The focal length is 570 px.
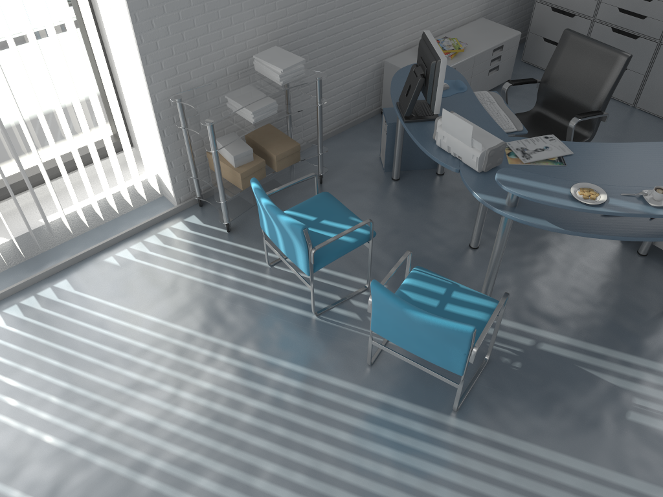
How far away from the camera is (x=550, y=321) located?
10.6 ft

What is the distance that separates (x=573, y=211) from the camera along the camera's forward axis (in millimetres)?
2769

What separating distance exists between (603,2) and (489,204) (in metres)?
2.98

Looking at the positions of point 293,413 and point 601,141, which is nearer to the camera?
point 293,413

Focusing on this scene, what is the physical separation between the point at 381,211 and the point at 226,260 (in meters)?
1.10

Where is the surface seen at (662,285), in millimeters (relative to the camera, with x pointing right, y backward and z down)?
(1983, -3438, 223)

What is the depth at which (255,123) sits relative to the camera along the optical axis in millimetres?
3500

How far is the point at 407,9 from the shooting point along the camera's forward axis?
445 centimetres

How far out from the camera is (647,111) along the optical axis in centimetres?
484

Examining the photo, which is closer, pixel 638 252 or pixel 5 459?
pixel 5 459

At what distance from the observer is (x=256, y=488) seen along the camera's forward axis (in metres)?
2.58

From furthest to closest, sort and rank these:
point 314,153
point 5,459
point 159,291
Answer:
point 314,153, point 159,291, point 5,459

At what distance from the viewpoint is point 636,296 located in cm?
338

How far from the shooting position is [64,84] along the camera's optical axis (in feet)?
11.7

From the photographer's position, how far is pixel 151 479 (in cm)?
261

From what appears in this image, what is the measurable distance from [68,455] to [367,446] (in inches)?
55.2

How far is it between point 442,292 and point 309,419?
907 mm

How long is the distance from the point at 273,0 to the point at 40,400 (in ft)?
8.72

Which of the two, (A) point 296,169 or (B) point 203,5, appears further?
(A) point 296,169

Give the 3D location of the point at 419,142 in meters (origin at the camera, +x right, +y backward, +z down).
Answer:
(0.49, -3.19, -0.59)

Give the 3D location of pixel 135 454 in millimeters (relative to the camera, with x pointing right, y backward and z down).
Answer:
(-918, -2690, 966)

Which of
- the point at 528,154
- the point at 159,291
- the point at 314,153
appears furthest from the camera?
the point at 314,153

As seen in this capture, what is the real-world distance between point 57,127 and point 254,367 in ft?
6.78
